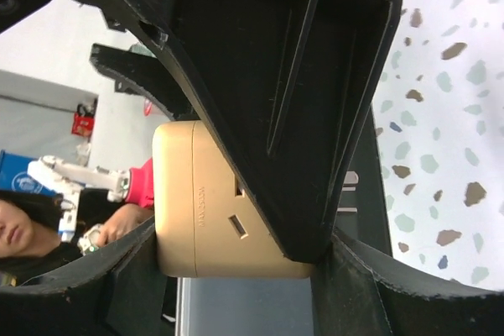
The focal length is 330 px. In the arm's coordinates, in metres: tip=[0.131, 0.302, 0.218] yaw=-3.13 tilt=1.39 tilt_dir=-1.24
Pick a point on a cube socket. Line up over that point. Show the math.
Cube socket: pixel (197, 215)
Where the gripper would land: (480, 245)
Gap right in the picture ≈ 0.026 m (measured parallel to the ground, though from here the point appears left of the landing spot)
Gap up in the picture ≈ -0.007 m (measured parallel to the ground, though from here the point appears above the landing spot)
Picture right, in the arm's axes = (cos(yaw), sin(yaw)) = (cos(-3.13), sin(-3.13)) = (-1.000, -0.012)
Picture up, in the arm's axes = (-sin(yaw), cos(yaw)) = (0.012, -1.000)
Move = gap right × picture right + gap up × picture up = 0.026 × (-1.000, -0.012) + (-0.007) × (0.012, -1.000) = (-0.026, 0.007) m
Goal = tip + move = (0.131, 0.302) + (-0.026, 0.007) = (0.105, 0.309) m
Length of the move = √((-0.026)² + 0.007²) = 0.027 m
Lined up to begin with (within 0.02 m)? 0.027 ≥ 0.02, so no
